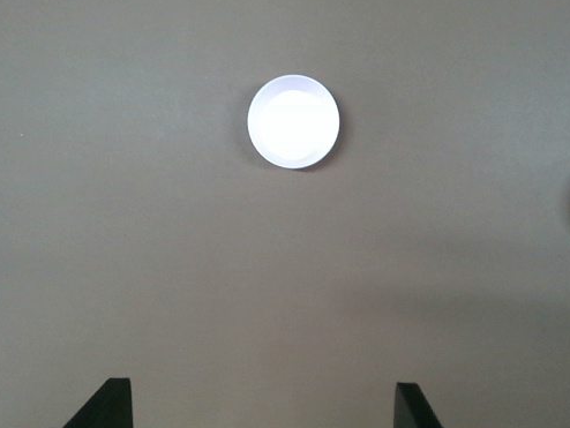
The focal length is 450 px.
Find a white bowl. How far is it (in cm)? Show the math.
Position in the image: (294, 113)
Endpoints: (293, 75), (293, 167)
Apparent span = 167 - 75 = 92 px
True span: about 12.1 cm
Depth = focal length * true span / apparent span = 450 * 12.1 / 92 = 59.2 cm
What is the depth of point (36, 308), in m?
0.69
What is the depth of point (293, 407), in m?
0.69
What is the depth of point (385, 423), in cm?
68.9
